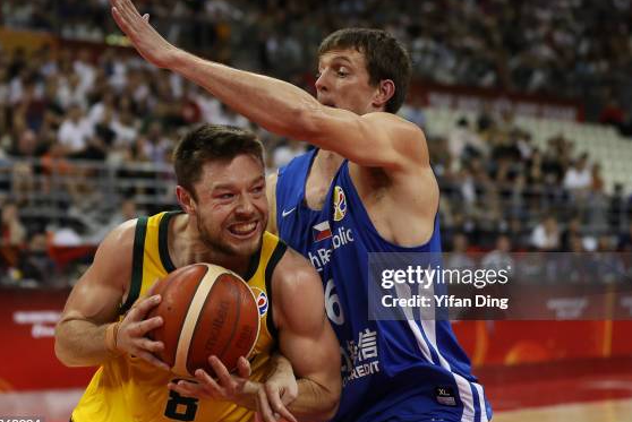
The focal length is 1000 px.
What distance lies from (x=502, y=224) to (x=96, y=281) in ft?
34.2

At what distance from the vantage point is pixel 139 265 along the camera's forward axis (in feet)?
12.1

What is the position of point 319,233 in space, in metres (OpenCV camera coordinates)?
(0.02, 0.09, 4.04)

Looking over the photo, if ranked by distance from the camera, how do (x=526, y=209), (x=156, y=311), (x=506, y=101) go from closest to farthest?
1. (x=156, y=311)
2. (x=526, y=209)
3. (x=506, y=101)

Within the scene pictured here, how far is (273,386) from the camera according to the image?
11.0 ft

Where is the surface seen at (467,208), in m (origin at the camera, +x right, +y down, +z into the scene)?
(2.08, -0.03, 13.79)

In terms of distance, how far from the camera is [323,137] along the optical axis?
3562mm

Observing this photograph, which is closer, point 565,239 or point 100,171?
point 100,171

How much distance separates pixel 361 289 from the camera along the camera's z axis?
3843mm

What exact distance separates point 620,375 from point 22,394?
5.39 metres

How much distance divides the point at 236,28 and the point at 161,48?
44.4 feet

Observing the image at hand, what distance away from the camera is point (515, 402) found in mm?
9132

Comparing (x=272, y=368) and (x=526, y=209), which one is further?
(x=526, y=209)

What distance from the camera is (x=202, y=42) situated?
53.0 feet

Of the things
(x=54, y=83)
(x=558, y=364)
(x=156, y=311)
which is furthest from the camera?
(x=54, y=83)

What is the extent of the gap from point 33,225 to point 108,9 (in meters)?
5.91

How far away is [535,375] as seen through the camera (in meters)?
10.6

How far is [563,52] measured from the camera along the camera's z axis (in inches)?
876

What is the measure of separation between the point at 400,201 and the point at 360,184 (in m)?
0.20

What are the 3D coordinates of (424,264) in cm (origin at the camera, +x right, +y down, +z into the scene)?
(41, 20, 381)

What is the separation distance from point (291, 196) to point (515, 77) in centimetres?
1741

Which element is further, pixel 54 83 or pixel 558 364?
pixel 54 83

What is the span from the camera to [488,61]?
20718 millimetres
